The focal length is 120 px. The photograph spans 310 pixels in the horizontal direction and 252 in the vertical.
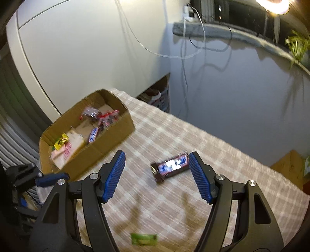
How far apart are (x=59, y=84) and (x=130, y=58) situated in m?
0.300

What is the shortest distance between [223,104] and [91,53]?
26.80 inches

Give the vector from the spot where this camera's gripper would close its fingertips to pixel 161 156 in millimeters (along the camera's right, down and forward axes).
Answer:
(9, 31, 104)

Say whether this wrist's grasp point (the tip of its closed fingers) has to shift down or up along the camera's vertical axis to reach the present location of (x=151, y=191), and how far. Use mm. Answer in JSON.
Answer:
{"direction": "down", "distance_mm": 87}

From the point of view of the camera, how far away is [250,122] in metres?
0.524

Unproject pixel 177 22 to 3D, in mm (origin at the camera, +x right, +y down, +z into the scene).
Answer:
(106, -501, 437)

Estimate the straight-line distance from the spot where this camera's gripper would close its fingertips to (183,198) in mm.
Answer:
116

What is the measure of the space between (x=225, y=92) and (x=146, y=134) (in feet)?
1.680

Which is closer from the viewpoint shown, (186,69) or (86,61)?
(86,61)

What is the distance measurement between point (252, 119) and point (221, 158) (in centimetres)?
50.1

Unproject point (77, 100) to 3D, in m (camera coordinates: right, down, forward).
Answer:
(-0.273, -0.076, 0.348)

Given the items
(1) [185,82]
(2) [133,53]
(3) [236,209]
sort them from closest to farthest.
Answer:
1. (3) [236,209]
2. (2) [133,53]
3. (1) [185,82]

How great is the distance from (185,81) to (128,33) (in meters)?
0.444

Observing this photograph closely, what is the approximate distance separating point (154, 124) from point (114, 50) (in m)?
0.323

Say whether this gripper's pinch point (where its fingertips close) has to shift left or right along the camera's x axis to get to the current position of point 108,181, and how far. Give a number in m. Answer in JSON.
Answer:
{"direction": "left", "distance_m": 0.034}

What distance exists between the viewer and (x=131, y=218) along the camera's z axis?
158 millimetres

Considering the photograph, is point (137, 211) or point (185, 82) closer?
point (137, 211)

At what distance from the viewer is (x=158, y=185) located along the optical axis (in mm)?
196

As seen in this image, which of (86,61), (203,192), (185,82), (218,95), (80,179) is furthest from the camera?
(185,82)

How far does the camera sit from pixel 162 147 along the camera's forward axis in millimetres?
247

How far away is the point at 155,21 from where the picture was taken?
417 mm

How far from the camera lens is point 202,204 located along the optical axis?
160 mm

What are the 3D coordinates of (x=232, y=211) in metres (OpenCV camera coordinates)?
(0.140, 0.160, 0.137)

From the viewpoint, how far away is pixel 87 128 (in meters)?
0.303

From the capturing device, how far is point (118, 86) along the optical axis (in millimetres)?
465

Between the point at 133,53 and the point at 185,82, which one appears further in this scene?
the point at 185,82

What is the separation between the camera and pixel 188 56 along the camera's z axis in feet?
1.812
